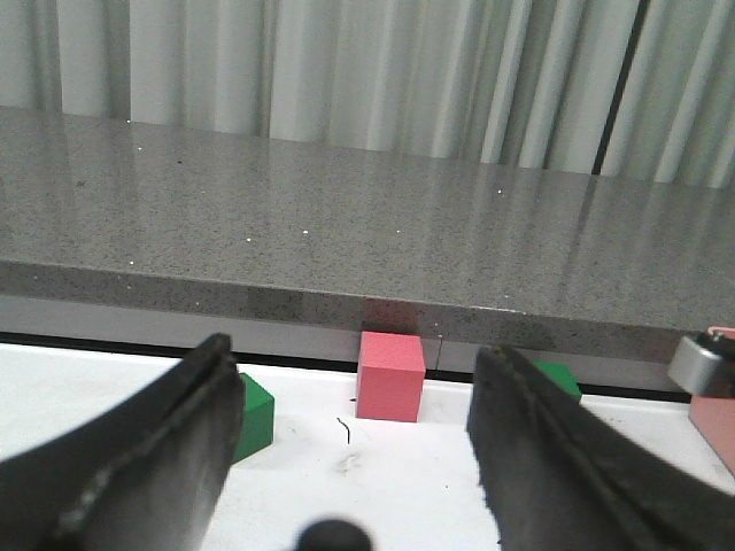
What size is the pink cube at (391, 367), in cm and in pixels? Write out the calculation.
Real size: about 8.2 cm
Endpoints: (387, 419), (395, 334)
Apparent size = sqrt((395 - 387)^2 + (419 - 334)^2) = 85 px
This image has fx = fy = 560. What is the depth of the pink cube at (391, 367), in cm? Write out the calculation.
Distance = focal length * real size / apparent size = 560 * 8.2 / 85 = 54.0 cm
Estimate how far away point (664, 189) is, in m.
1.128
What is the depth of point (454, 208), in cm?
85.9
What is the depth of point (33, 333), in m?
0.594
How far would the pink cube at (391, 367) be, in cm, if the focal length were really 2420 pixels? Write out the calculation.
Distance = focal length * real size / apparent size = 2420 * 8.2 / 85 = 233.5 cm
